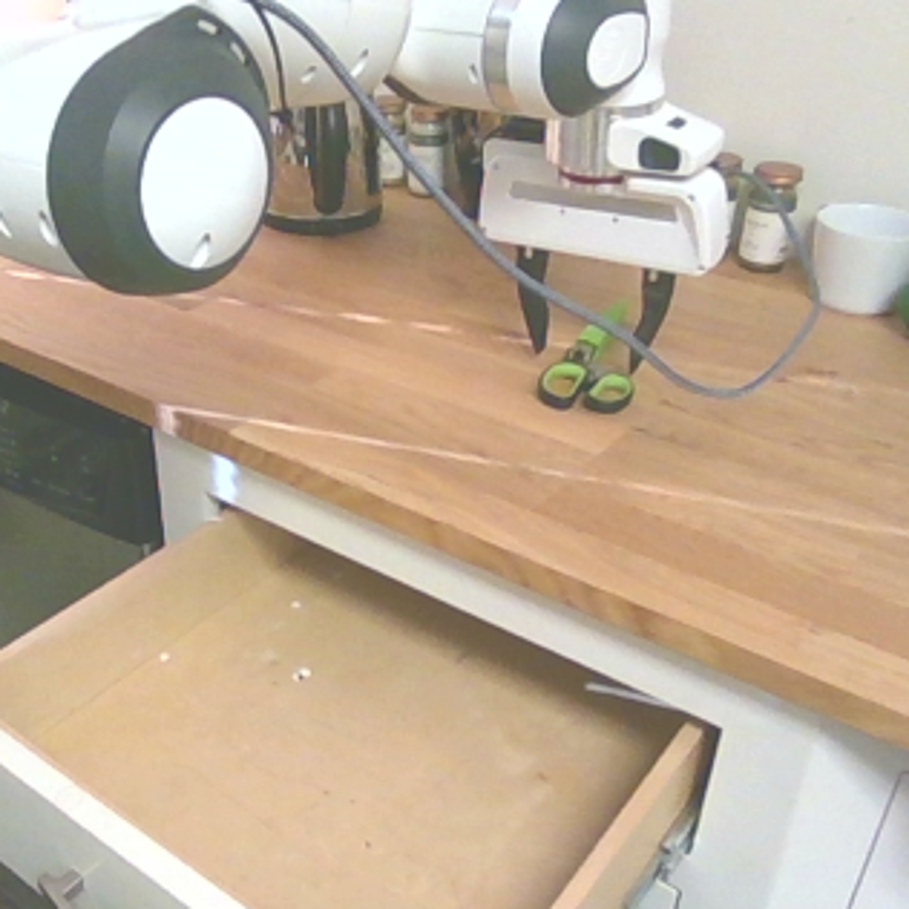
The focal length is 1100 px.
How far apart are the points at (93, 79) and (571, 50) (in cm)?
39.0
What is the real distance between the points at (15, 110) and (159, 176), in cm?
7.1
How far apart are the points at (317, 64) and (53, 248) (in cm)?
17.8
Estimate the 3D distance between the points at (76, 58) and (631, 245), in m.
0.536
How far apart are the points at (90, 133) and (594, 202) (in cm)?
54.2
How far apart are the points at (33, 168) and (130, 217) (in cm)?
4.8
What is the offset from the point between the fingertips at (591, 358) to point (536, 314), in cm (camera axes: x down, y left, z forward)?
-3.7, 4.7, 0.0
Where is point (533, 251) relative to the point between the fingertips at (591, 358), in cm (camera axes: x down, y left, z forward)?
-8.5, 5.5, -2.7
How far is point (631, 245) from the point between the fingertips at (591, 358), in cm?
11.9
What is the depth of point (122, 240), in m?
0.430
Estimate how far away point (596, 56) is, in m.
0.709
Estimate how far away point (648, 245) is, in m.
0.843
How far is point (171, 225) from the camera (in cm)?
43.3
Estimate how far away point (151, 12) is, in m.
0.464
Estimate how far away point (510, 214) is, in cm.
90.5
